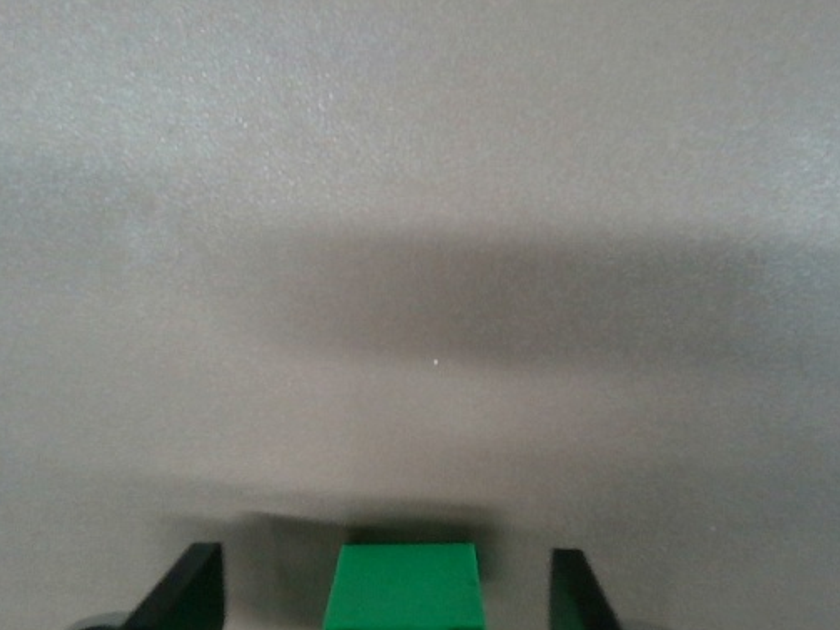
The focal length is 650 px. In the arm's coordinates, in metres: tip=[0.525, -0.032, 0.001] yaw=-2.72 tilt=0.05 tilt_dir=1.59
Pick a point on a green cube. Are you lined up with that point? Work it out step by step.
Green cube: at (406, 620)
Going straight down, the gripper lands at: (386, 596)
Error right in the image ≈ 0.007 m
Error up in the image ≈ 0.013 m (as if seen from straight overhead; perspective puts the point's pixel below the landing spot)
Image right, in the arm's axes = (cos(yaw), sin(yaw)) = (cos(-2.72), sin(-2.72)) = (-0.912, -0.409)
Image up, in the arm's axes = (-sin(yaw), cos(yaw)) = (0.409, -0.912)
Move = error right · image right + error up · image up = 0.007 · (-0.912, -0.409) + 0.013 · (0.409, -0.912) = (-0.001, -0.015) m
Target = tip + move = (0.525, -0.032) + (-0.001, -0.015) = (0.524, -0.047) m
Length of the move = √((-0.001)² + (-0.015)²) = 0.015 m
Lined up (within 0.02 m)? 0.015 < 0.02, so yes
